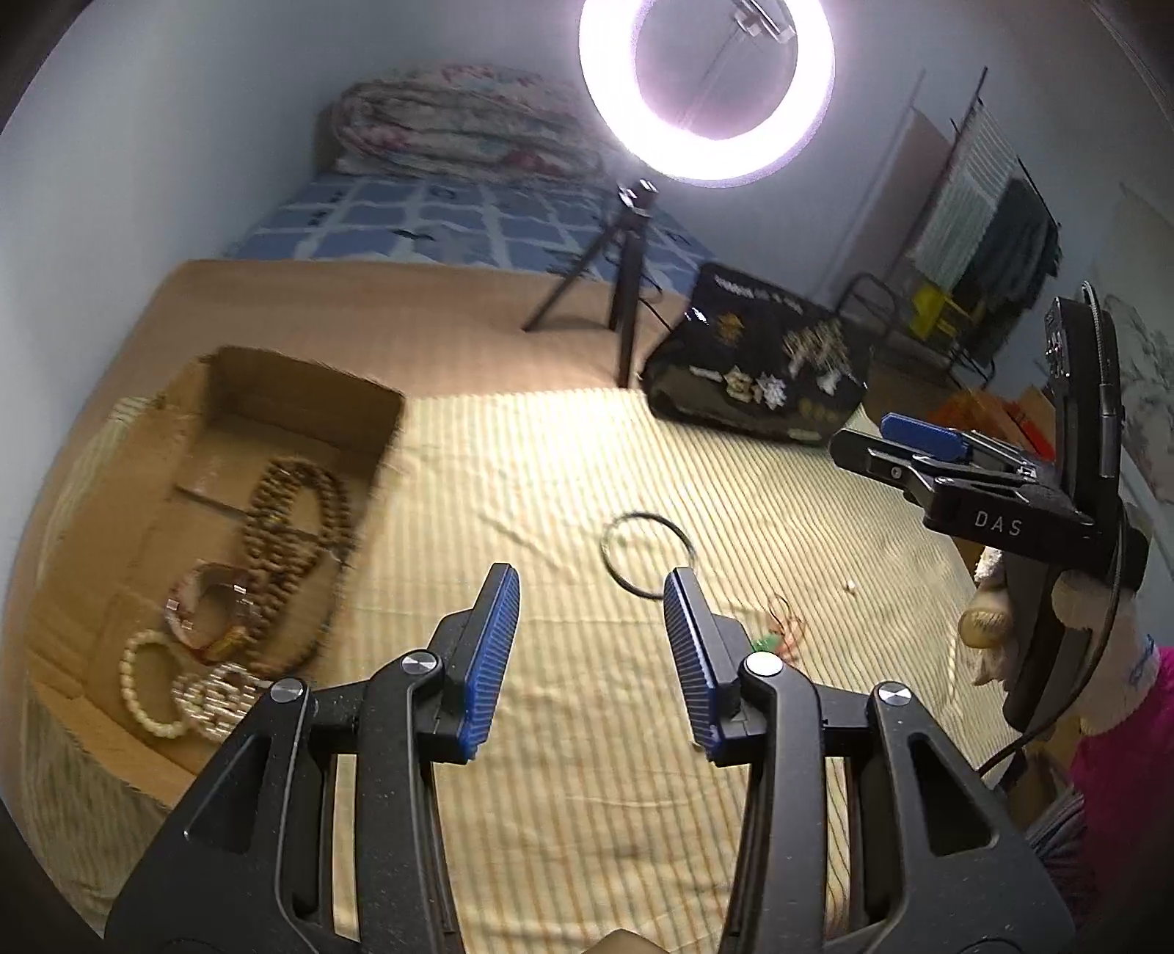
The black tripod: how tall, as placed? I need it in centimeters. 16.9
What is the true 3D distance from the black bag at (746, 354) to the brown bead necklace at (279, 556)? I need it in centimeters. 40.3
